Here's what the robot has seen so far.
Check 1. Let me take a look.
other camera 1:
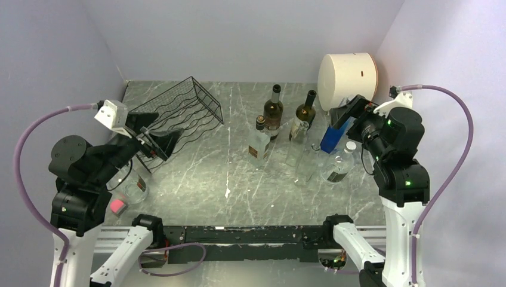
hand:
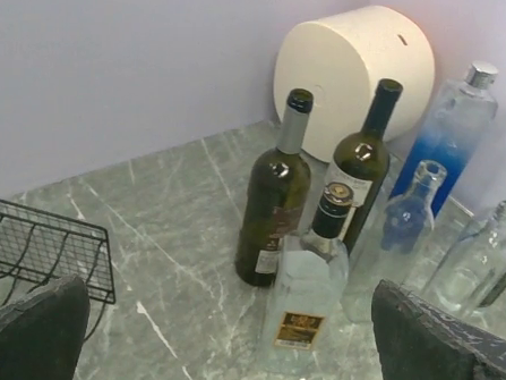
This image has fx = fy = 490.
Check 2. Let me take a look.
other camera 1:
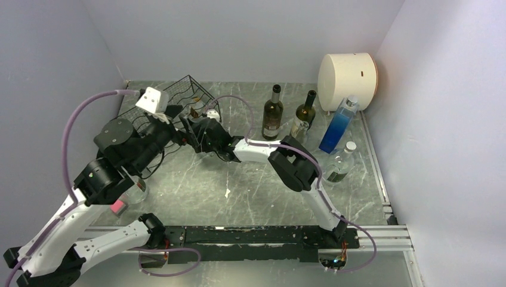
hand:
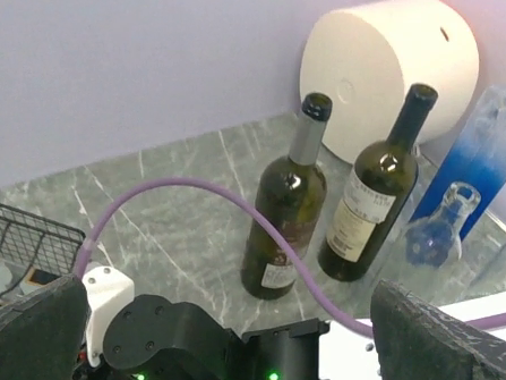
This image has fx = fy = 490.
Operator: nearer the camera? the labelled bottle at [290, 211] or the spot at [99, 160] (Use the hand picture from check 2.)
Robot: The labelled bottle at [290, 211].
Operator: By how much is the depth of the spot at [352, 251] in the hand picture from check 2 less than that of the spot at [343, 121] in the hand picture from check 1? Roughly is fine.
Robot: 8 inches.
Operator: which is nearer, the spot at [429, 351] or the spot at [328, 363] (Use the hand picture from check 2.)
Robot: The spot at [429, 351].
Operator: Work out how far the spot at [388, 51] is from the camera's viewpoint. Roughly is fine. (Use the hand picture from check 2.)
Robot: 27 inches.
